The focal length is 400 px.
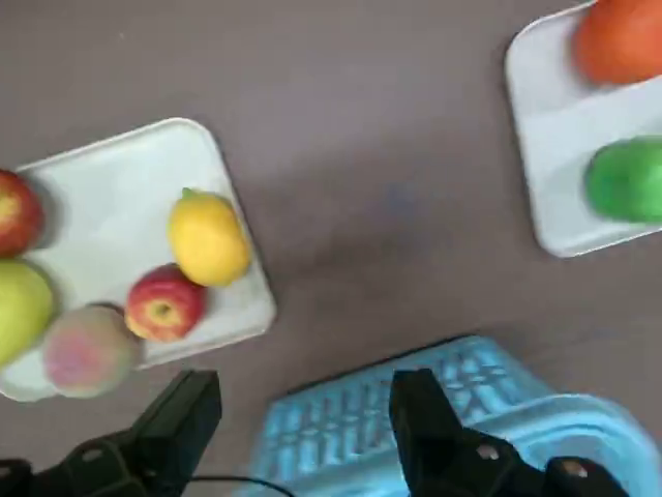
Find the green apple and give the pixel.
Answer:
(627, 177)

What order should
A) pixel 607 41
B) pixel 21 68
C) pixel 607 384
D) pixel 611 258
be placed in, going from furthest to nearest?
pixel 607 384, pixel 611 258, pixel 21 68, pixel 607 41

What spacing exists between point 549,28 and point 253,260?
1.112 ft

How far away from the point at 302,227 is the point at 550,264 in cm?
25.4

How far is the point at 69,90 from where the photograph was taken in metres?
0.35

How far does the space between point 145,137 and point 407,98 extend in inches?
9.45

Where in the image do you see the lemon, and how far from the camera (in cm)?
(209,239), 32.7 cm

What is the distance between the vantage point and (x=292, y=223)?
387 mm

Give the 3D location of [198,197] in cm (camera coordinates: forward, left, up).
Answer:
(34.1, 11.6, 4.7)

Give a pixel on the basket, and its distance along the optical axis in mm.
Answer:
(486, 391), 315 mm

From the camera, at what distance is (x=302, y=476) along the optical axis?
265mm

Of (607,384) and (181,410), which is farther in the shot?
(607,384)

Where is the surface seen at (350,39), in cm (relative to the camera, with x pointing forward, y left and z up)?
(34.9, -1.4, 18.7)

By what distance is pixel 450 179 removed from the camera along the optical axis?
0.38m

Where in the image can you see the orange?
(620, 36)

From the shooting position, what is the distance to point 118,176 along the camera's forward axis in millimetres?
370

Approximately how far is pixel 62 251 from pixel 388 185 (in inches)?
12.67

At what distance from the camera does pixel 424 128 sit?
0.37m

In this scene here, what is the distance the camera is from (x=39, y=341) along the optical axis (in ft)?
1.33

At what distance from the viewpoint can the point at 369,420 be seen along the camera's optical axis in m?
0.33

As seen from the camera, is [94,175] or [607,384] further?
[607,384]

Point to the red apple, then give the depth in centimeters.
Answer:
[162,303], 34.7 centimeters
